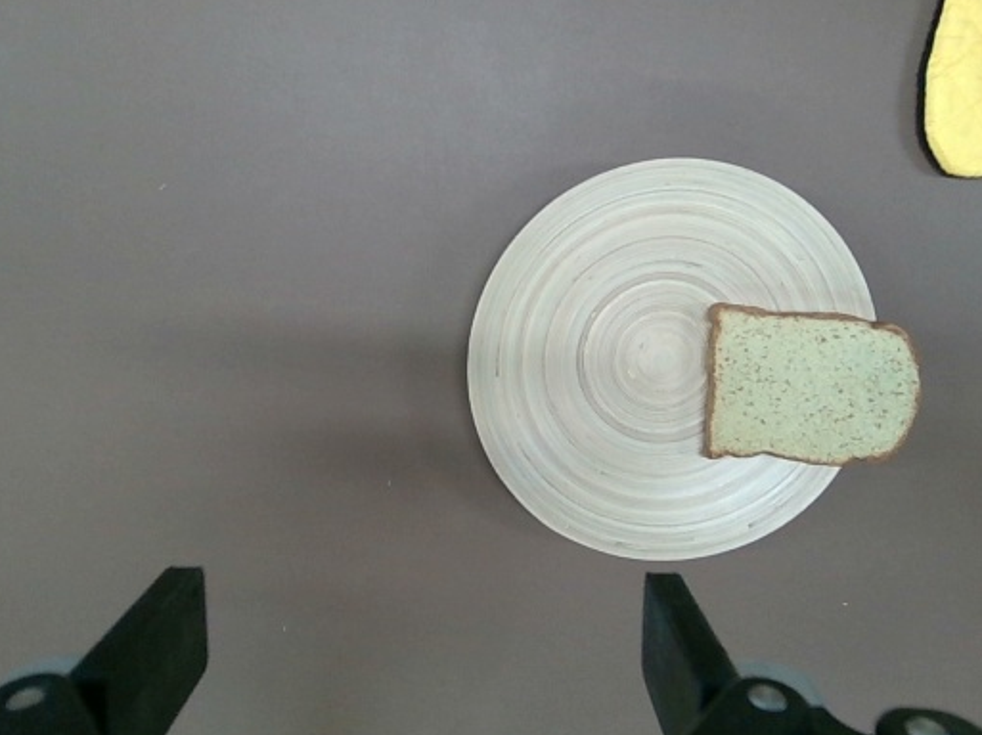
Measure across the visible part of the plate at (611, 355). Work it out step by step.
Actual size ≈ 29.6 cm
Opposite edges: (617, 556), (709, 161)
Size in pixels = √((709 − 617)² + (556 − 161)²) = 406 px
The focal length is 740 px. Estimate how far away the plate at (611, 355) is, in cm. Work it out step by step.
Distance from the camera = focal length × actual size ÷ size in pixels = 740 × 29.6 ÷ 406 = 54.0 cm
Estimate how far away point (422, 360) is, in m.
0.564
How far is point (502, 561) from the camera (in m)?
0.591
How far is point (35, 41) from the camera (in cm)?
51.6
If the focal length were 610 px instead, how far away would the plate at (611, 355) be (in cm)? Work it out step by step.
Distance from the camera = focal length × actual size ÷ size in pixels = 610 × 29.6 ÷ 406 = 44.5 cm
